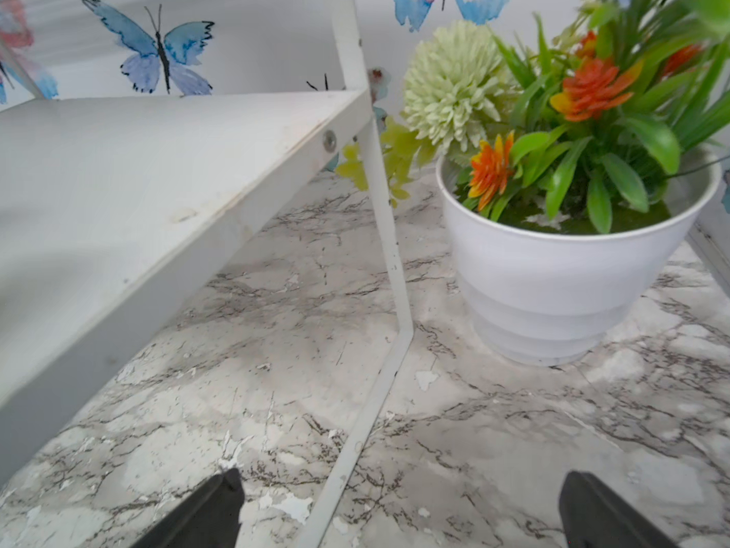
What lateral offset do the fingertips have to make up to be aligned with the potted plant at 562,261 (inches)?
right: 2.8 inches

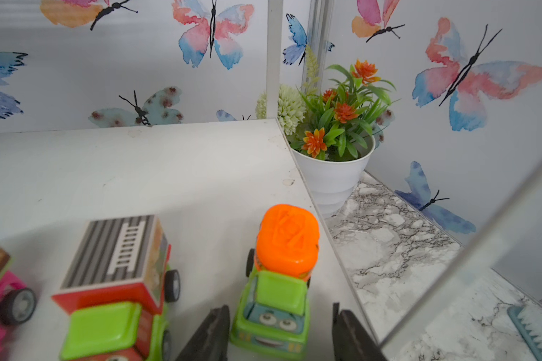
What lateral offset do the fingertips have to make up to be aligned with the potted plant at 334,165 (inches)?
right: 2.4 inches

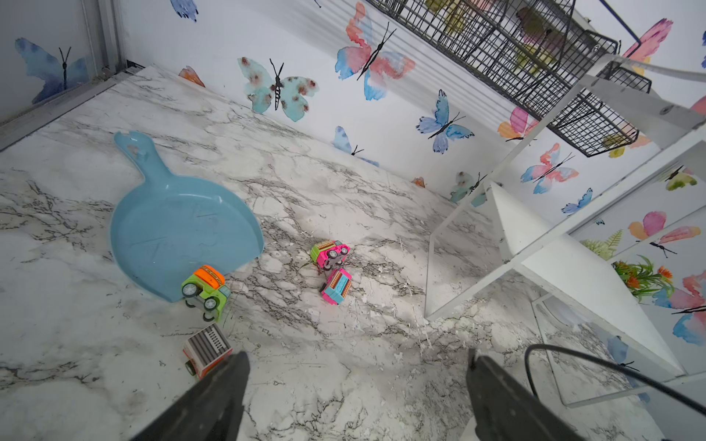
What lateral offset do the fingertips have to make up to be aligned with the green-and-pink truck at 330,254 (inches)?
left: 1.4 inches

